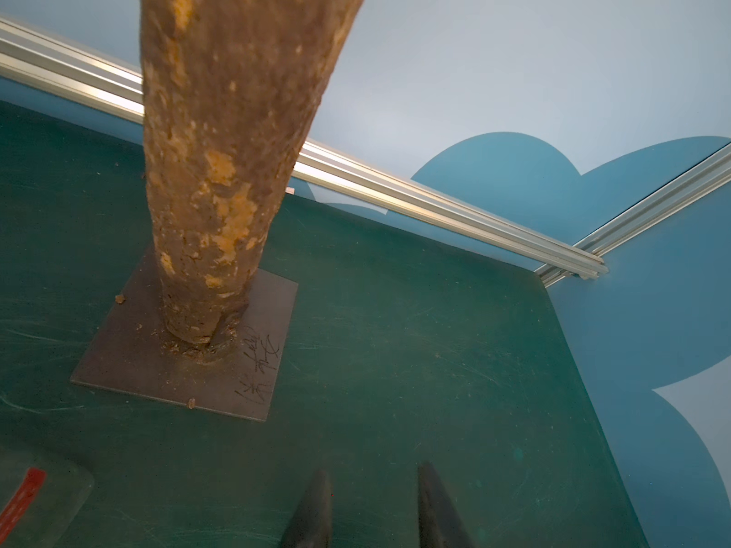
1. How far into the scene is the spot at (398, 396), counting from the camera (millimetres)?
336 mm
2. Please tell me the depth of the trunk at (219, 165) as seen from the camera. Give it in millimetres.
114 mm
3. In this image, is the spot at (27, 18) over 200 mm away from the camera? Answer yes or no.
yes
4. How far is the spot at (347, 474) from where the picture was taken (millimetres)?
272 mm
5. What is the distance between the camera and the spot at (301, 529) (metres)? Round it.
0.07 m
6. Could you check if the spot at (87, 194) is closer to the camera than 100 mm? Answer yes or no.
no
